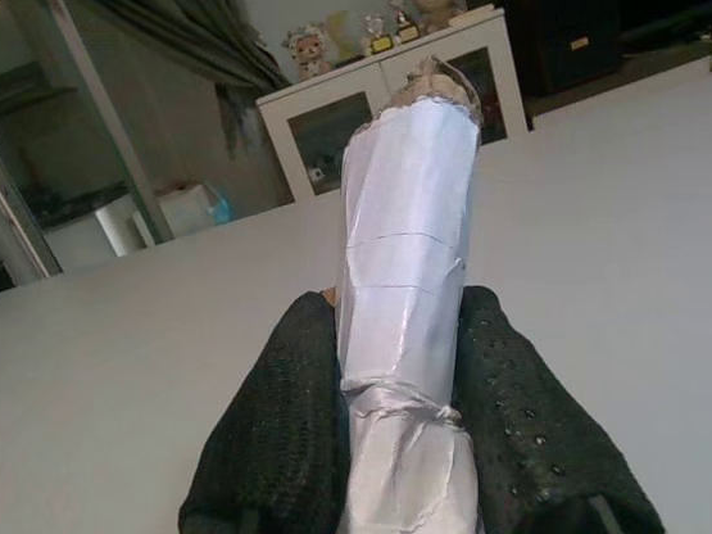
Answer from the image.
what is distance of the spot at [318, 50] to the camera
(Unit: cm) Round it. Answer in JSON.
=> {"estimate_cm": 147}
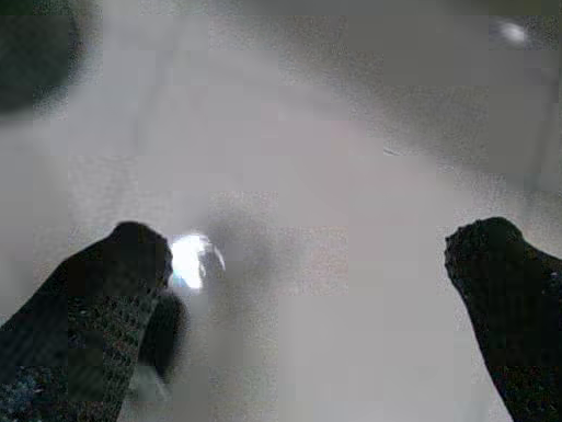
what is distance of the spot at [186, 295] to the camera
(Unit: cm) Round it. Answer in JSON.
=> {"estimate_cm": 57}
